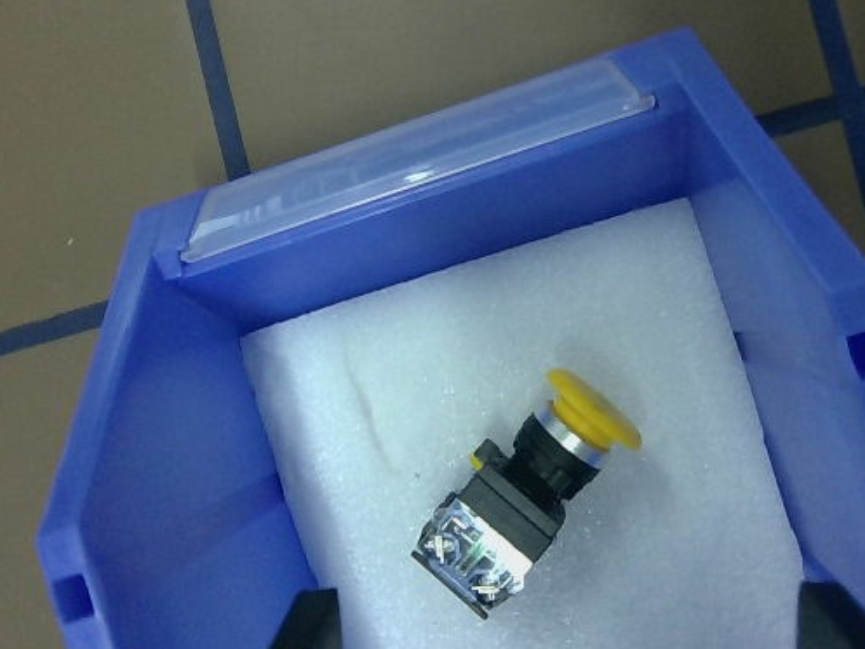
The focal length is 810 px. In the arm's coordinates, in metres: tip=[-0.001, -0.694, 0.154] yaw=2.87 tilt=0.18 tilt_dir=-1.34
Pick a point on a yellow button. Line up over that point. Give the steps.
Yellow button: pixel (531, 484)
Where the gripper would land: (570, 511)
Gap right in the image: about -0.012 m
Gap up in the image: about 0.010 m
Image right, in the arm's axes = (cos(yaw), sin(yaw)) = (cos(2.87), sin(2.87)) = (-0.963, 0.268)
Image up, in the arm's axes = (-sin(yaw), cos(yaw)) = (-0.268, -0.963)
Move = gap right * image right + gap up * image up = -0.012 * (-0.963, 0.268) + 0.010 * (-0.268, -0.963) = (0.009, -0.013) m
Goal = tip + move = (-0.001, -0.694) + (0.009, -0.013) = (0.008, -0.707) m
Length of the move = sqrt(0.009^2 + (-0.013)^2) = 0.016 m
Lined up already (within 0.02 m)? 0.016 < 0.02, so yes
